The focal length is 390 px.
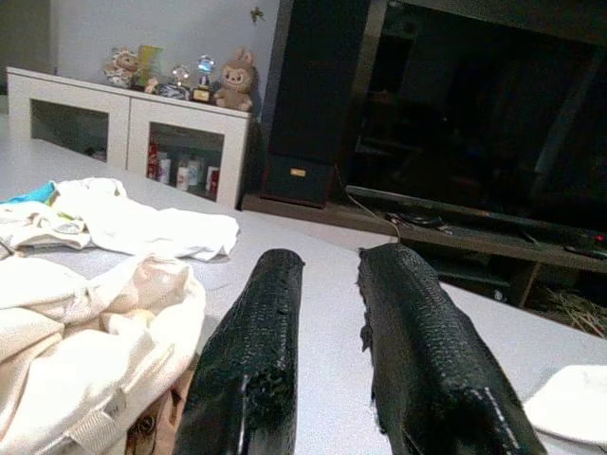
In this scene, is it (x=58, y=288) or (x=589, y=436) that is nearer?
(x=58, y=288)

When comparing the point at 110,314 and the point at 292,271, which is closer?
the point at 292,271

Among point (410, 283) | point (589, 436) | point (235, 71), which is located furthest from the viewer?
point (235, 71)

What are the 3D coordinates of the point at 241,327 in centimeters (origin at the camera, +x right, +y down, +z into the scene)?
(-1.0, 1.8, 6.6)

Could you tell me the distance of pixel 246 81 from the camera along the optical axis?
1563mm

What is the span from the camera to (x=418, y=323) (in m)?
0.07

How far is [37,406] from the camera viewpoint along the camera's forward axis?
6.34 inches

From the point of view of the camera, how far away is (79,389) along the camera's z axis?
0.564ft

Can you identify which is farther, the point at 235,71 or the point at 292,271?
the point at 235,71

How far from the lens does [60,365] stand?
182 mm

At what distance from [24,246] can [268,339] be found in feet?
1.59

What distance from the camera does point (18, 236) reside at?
0.42 metres

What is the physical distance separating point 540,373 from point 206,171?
4.223 feet

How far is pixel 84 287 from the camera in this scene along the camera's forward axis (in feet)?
0.76

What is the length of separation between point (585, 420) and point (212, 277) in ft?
1.25

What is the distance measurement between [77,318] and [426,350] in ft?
0.75

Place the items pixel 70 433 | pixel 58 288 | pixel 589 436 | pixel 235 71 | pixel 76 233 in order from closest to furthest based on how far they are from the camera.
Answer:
pixel 70 433 → pixel 58 288 → pixel 589 436 → pixel 76 233 → pixel 235 71

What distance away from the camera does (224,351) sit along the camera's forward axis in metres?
0.06

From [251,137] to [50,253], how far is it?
1043mm

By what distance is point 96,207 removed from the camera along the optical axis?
1.646ft

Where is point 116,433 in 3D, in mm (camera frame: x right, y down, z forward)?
(-85, 97, 176)

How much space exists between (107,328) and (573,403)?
0.38 m

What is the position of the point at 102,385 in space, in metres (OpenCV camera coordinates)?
(-0.093, 0.076, 0.178)
